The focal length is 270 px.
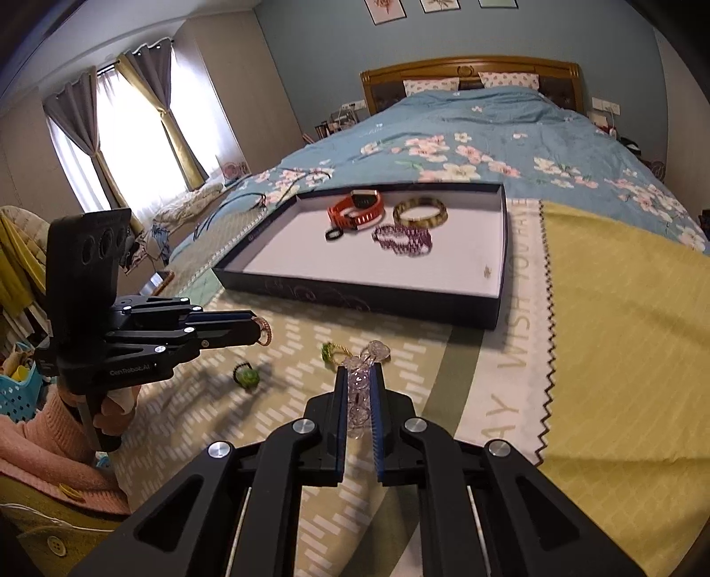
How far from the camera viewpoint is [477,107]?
1194mm

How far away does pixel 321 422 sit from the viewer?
3.36 inches

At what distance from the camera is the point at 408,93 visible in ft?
5.205

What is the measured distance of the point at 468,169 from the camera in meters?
0.518

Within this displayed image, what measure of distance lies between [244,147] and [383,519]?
2733 millimetres

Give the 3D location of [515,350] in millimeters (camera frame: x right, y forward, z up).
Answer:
(102, 153, -28)

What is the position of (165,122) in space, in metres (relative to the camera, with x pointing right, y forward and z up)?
(-1.732, 1.570, 1.677)

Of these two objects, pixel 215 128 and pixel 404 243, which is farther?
pixel 215 128

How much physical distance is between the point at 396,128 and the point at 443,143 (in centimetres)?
30.0

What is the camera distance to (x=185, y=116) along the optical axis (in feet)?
5.642

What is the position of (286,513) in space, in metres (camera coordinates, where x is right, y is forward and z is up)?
(-0.015, 0.046, -0.046)

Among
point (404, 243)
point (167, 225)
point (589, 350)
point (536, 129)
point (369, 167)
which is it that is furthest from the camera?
point (167, 225)

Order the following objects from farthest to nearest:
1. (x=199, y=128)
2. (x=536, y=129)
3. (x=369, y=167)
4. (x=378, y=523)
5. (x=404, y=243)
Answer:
(x=199, y=128)
(x=536, y=129)
(x=369, y=167)
(x=404, y=243)
(x=378, y=523)

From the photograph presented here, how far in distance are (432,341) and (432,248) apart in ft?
0.355

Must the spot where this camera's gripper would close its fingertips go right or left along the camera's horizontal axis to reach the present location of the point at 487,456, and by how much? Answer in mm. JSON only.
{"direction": "right", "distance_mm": 36}

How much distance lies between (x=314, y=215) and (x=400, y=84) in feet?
6.920

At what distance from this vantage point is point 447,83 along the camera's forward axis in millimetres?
1389

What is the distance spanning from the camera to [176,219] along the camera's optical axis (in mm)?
1761

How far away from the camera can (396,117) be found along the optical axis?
4.464 feet

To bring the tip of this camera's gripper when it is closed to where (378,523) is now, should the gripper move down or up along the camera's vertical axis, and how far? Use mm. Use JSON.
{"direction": "down", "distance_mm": 74}

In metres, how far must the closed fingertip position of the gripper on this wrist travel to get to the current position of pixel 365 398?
0.010

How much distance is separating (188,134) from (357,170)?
2381 mm

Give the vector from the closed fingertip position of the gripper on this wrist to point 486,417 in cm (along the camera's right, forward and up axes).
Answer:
(7.1, 0.2, -2.5)

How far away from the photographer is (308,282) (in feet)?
0.710

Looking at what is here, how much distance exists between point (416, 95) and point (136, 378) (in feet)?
7.062

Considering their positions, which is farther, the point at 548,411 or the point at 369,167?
the point at 369,167

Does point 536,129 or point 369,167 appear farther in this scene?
point 536,129
